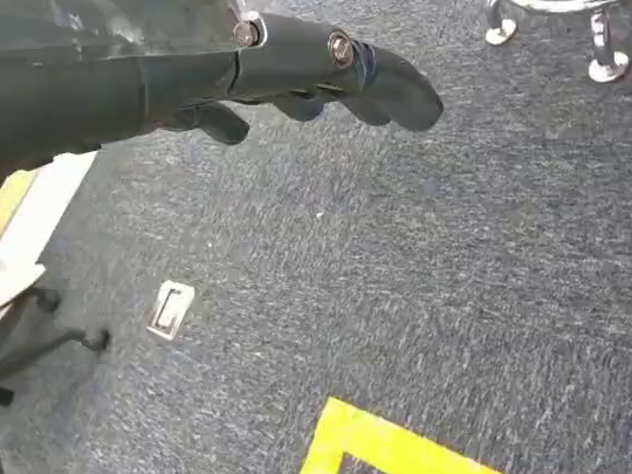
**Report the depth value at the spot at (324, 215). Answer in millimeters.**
It's about 831 millimeters away.

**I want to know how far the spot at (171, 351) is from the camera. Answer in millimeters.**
It's about 922 millimeters away.

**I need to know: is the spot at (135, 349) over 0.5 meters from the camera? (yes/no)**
Yes.

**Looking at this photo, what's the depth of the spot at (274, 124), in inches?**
Close to 40.3 inches.

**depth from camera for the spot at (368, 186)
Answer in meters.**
That's 0.800 meters.

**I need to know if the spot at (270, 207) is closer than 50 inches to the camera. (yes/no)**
Yes.

